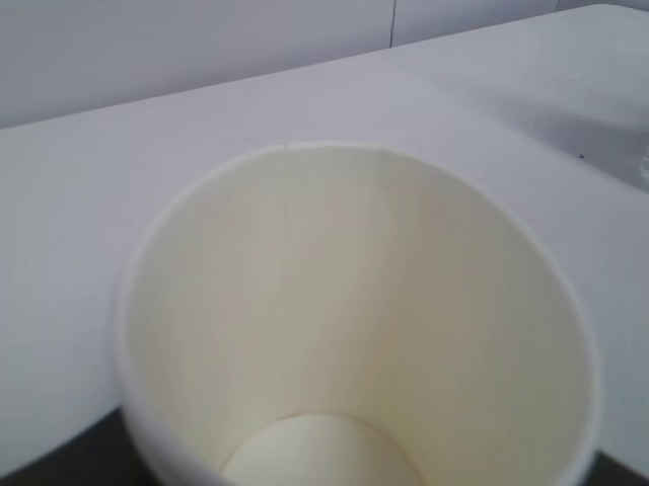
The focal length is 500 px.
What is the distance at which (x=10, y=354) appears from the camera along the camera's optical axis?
0.509ft

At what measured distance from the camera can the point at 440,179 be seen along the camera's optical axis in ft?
0.352

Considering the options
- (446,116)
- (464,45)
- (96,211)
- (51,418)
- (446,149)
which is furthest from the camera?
(464,45)

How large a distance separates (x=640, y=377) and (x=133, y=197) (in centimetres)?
21.1

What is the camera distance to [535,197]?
248 mm

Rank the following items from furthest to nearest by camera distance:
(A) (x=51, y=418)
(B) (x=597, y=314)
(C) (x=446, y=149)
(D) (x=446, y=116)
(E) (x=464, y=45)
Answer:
(E) (x=464, y=45) → (D) (x=446, y=116) → (C) (x=446, y=149) → (B) (x=597, y=314) → (A) (x=51, y=418)

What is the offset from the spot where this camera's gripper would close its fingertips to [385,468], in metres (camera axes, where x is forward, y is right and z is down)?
(0.016, 0.014, 0.030)

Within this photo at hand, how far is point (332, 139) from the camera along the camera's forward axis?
11.50 inches

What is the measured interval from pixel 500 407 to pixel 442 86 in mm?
323

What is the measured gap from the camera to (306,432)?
14.4 centimetres

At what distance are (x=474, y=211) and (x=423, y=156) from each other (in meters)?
0.181

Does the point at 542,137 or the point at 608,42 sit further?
the point at 608,42

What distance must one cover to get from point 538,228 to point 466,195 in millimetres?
139

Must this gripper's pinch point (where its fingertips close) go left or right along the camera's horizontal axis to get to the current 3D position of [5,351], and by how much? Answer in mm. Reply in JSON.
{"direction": "left", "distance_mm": 102}

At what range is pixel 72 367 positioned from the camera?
15.3cm

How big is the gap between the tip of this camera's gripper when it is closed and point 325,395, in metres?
0.030

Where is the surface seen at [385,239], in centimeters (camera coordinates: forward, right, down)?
(12.0, 1.5, 0.3)

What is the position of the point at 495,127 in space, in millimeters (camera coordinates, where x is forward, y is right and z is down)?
(318, 108, -63)

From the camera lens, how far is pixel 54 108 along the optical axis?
1.001 feet

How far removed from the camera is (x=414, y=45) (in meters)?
0.455

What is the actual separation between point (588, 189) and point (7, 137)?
0.310m

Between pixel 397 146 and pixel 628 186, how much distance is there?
12.1 cm

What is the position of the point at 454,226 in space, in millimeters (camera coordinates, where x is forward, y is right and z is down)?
(107, 28, 0)

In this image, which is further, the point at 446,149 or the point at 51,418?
the point at 446,149

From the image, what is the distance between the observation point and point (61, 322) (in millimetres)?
167

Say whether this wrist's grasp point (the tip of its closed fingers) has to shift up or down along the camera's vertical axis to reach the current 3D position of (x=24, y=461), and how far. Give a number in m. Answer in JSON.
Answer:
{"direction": "down", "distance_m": 0.025}
